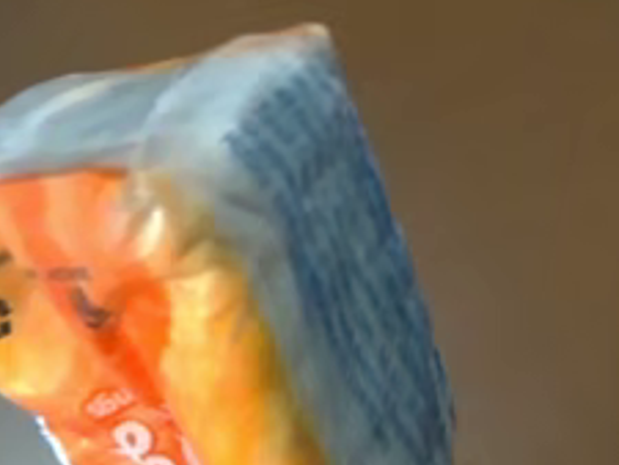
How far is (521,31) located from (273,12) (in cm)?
7.6

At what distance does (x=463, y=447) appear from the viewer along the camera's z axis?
0.783ft

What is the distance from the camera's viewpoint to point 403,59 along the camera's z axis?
0.866 feet

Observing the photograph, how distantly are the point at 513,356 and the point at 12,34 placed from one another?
19.5 cm

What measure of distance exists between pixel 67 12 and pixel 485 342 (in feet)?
0.571

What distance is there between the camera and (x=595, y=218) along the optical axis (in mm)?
240

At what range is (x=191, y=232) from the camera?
0.236 feet

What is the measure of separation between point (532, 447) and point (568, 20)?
0.119 meters

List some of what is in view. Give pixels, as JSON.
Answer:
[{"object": "packet", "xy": [188, 378]}]

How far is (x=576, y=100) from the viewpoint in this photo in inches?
9.75

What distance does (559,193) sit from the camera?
0.244 m

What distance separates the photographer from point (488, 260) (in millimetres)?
246

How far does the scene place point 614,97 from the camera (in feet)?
0.803

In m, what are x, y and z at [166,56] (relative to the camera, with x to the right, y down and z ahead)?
(-0.045, -0.055, 0.286)

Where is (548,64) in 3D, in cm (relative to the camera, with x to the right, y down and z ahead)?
(6.8, -4.7, 25.2)
